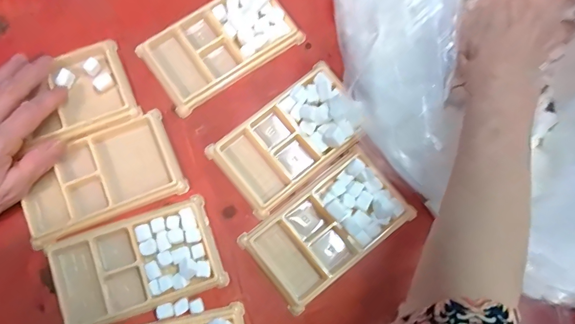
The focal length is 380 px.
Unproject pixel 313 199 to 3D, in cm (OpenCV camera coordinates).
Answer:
(2.1, 3.2, 32.5)

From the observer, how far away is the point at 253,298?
1.023ft

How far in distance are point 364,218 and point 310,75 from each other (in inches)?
5.42

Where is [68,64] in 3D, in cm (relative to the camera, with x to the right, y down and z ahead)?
(-19.7, -8.8, 32.1)

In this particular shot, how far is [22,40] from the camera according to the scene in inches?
13.17

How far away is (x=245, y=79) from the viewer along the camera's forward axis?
1.159 feet

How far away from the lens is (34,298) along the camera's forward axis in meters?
0.28

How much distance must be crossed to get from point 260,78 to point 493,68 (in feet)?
0.60

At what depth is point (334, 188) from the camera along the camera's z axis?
33.4 centimetres

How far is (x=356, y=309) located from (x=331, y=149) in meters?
0.14

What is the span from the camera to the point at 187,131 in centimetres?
33.5

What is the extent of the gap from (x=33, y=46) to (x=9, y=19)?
0.130 ft

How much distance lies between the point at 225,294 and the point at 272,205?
3.38 inches

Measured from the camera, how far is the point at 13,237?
286 mm

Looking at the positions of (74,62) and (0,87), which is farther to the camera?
(74,62)

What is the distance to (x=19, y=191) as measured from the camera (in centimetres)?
27.3

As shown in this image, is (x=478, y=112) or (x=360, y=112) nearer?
(x=478, y=112)

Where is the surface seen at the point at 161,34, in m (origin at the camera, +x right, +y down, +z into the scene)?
(-0.117, -0.117, 0.343)

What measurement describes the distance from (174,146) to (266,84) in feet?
0.34

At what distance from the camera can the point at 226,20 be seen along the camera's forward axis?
0.36 m

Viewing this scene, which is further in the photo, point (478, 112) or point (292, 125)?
point (292, 125)
